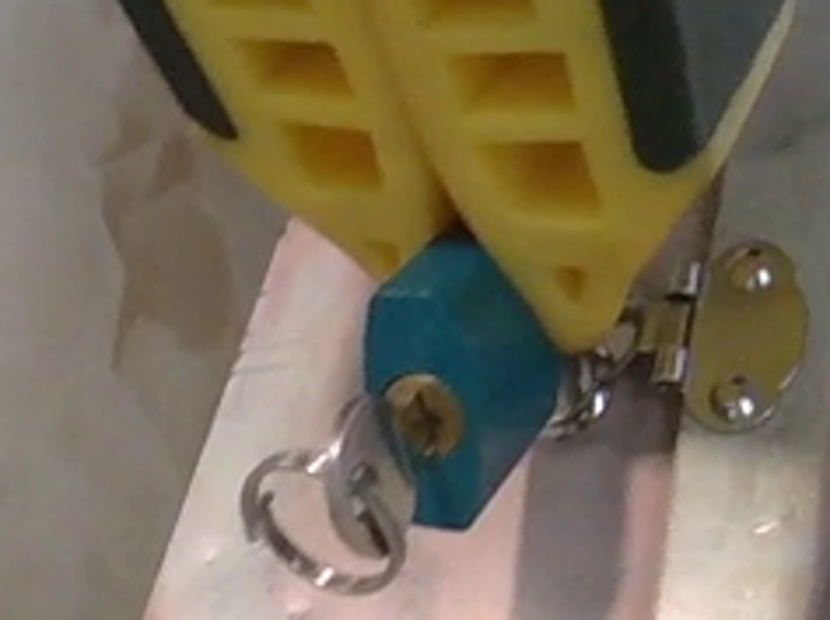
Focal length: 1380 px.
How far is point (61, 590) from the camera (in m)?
0.217
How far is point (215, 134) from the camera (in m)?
0.136
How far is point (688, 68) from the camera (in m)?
0.104
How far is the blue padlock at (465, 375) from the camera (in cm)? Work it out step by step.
True size ≈ 2.4 cm
Edge pixels: (420, 252), (504, 479)
Size in the image = sqrt((504 - 420)^2 + (479 - 252)^2) = 242 px
Depth = focal length * true size / size in the image = 1380 * 2.4 / 242 = 13.7 cm
